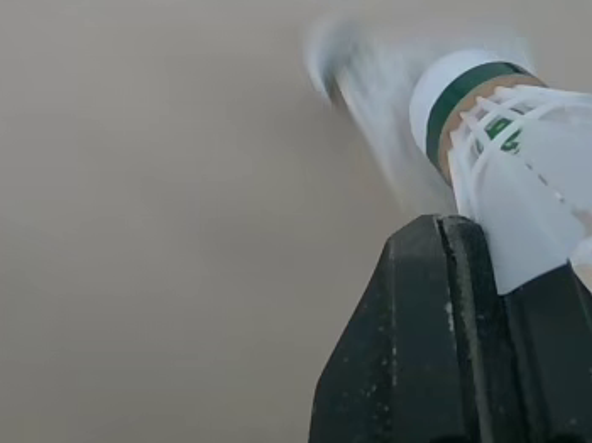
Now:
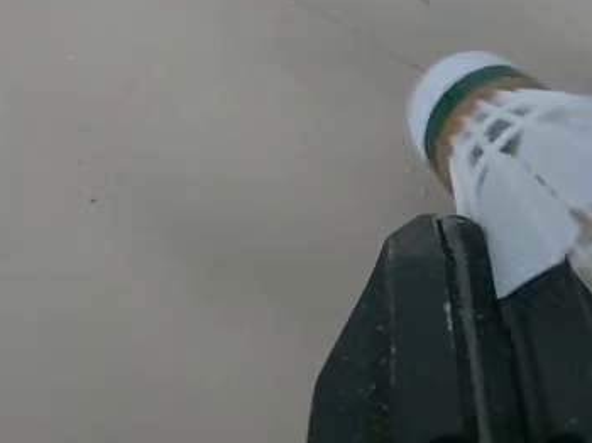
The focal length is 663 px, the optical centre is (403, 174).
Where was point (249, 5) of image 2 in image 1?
[184, 4]
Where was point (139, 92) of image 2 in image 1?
[117, 52]
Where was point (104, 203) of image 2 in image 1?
[102, 109]
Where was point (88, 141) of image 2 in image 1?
[88, 78]
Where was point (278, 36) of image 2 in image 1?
[204, 21]
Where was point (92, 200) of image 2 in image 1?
[95, 107]
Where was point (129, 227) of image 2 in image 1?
[120, 119]
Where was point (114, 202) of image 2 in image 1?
[109, 108]
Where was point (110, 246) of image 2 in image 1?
[110, 128]
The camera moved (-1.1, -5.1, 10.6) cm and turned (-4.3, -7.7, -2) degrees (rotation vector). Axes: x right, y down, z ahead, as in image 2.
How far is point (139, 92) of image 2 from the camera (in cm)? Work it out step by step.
Match in image 1: (117, 52)
Lens distortion: small
Without the rotation = (117, 52) rotated by (4.3, 7.7, 2) degrees = (219, -1)
Parallax in y = -1 − 92 = -93 px
Pixels from centre = -1 − 174 = -175 px
Depth = (focal length × move down − pixels from centre × move ahead) / parallax = (663 × (-5.1) − (-175) × 10.6) / (-93) = (-3381.3 − (-1855)) / (-93) = -1526.3 / (-93) = 16.4 cm
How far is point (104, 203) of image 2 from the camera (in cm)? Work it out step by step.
Match in image 1: (102, 109)
Lens distortion: small
Without the rotation = (102, 109) rotated by (4.3, 7.7, 2) degrees = (205, 54)
Parallax in y = 54 − 203 = -149 px
Pixels from centre = 54 − 174 = -120 px
Depth = (focal length × move down − pixels from centre × move ahead) / parallax = (663 × (-5.1) − (-120) × 10.6) / (-149) = (-3381.3 − (-1272)) / (-149) = -2109.3 / (-149) = 14.2 cm
